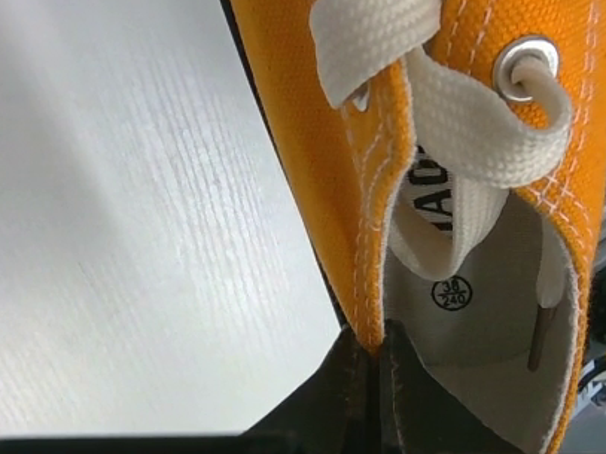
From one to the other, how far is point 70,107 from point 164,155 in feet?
0.147

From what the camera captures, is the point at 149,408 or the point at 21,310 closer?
the point at 21,310

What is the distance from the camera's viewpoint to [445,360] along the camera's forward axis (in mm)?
161

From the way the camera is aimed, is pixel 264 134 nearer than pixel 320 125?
No

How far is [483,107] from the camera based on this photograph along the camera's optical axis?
93 mm

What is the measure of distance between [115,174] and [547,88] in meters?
0.226

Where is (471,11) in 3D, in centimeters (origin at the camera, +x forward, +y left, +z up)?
(9.3, -2.7, 3.5)

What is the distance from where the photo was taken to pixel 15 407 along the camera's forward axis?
267 millimetres

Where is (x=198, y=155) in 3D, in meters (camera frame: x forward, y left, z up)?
(0.300, 0.051, 0.035)

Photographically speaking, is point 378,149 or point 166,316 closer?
point 378,149

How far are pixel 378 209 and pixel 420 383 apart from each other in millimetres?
32

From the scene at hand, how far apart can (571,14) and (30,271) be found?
0.241m

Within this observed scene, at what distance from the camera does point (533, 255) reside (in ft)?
0.463

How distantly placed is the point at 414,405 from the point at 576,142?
0.186 ft

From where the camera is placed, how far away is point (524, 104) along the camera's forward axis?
3.78 inches

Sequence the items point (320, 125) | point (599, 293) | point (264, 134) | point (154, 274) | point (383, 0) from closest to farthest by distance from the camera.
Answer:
1. point (383, 0)
2. point (320, 125)
3. point (154, 274)
4. point (264, 134)
5. point (599, 293)

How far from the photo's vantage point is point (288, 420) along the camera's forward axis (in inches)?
3.28

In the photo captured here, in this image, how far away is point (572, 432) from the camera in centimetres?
50.3

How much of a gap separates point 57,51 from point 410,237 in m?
0.198

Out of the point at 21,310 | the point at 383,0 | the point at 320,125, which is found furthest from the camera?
the point at 21,310

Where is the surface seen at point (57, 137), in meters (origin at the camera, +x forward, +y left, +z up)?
(0.266, 0.105, 0.038)

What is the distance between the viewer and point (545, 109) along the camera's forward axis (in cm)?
9.4

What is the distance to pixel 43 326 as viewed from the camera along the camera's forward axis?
0.887 ft
